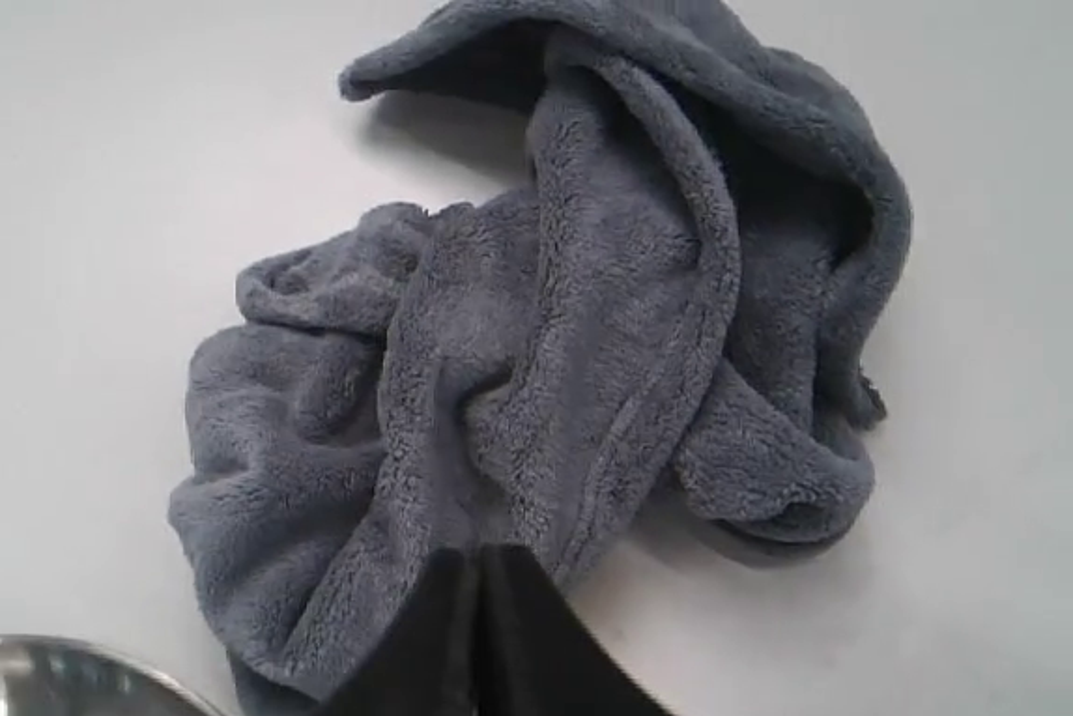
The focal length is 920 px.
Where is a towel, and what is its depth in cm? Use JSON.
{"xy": [464, 374], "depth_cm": 27.8}
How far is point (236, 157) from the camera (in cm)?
40.9
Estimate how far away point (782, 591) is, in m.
0.34
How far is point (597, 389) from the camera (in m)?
0.28
